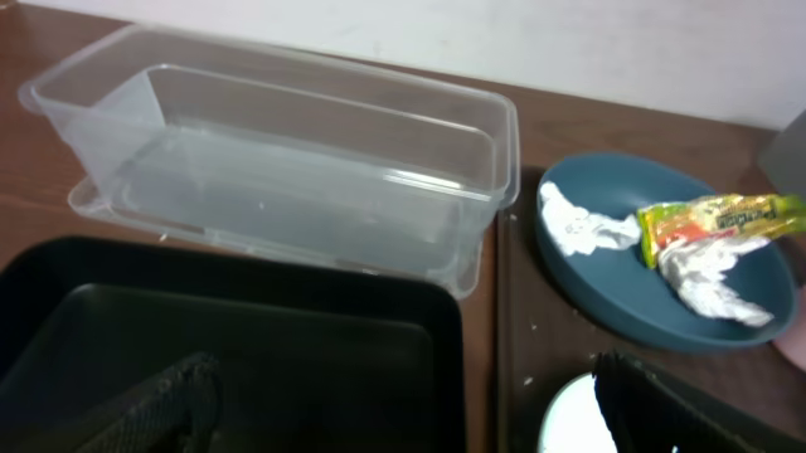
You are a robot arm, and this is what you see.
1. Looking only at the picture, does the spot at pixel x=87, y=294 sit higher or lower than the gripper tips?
In the picture, the spot at pixel x=87, y=294 appears higher than the gripper tips.
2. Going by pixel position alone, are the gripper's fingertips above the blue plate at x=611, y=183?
No.
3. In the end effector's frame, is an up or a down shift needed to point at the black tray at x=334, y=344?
In the gripper's own frame, the vertical direction toward the black tray at x=334, y=344 is down.
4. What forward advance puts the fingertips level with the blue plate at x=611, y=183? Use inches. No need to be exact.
Roughly 12 in ahead of the tips.
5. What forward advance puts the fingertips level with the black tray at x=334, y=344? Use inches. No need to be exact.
Roughly 5 in ahead of the tips.
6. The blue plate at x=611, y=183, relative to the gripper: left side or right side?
right
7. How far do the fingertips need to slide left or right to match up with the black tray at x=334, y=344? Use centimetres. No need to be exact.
Roughly 5 cm to the left for the black tray at x=334, y=344.
